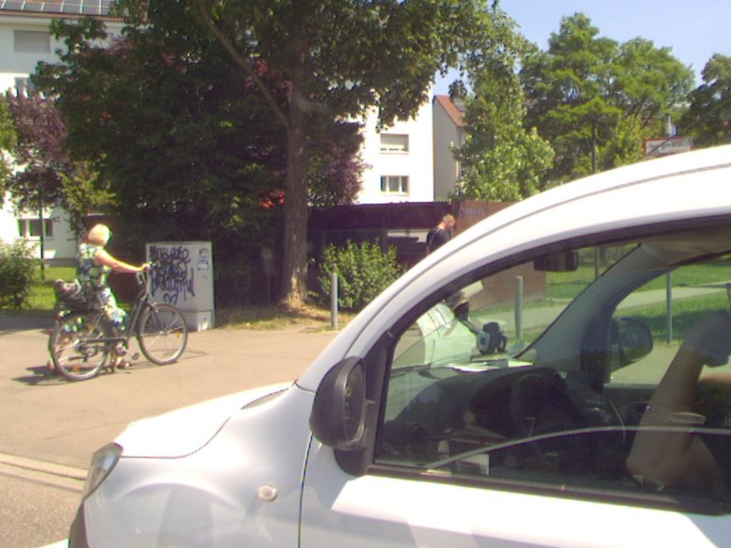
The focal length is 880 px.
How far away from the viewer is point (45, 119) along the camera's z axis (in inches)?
1454

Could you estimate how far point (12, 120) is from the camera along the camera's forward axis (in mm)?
31497

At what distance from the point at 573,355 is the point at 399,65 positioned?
39.3ft

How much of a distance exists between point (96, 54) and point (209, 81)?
265 centimetres

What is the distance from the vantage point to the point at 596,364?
10.9ft

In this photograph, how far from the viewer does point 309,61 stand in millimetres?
16018

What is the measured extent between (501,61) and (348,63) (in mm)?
3031

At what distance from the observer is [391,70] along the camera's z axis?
16.2 meters

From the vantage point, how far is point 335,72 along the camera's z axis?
15.7 metres

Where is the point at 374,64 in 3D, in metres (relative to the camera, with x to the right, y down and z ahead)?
(0.17, -3.67, 15.91)

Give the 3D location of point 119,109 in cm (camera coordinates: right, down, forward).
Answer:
(-448, -289, 1619)

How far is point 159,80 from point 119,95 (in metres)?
0.81

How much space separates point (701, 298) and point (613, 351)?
1.56 metres

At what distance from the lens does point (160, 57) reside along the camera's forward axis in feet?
56.7

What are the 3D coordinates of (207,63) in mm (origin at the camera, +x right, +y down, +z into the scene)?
(-3254, -4199, 18190)

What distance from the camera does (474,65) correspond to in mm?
18599

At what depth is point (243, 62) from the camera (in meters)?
15.6
